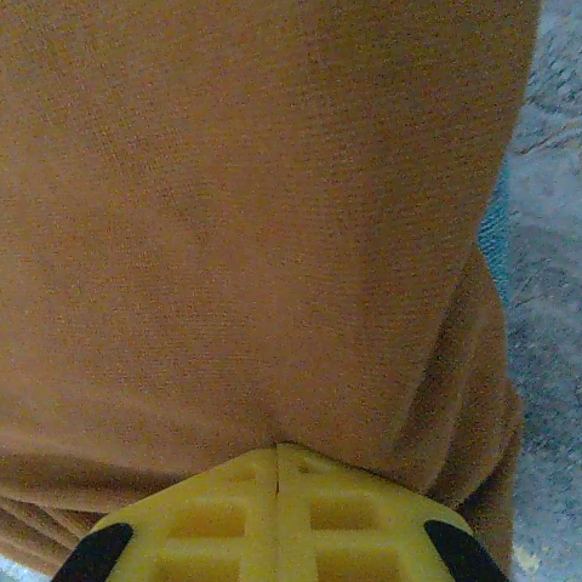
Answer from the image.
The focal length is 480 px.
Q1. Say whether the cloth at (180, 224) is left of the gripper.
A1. yes

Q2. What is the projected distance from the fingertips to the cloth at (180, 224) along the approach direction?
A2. 1.7cm

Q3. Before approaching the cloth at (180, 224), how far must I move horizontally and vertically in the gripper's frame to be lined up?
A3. left: 1.8cm, up: 4.5cm

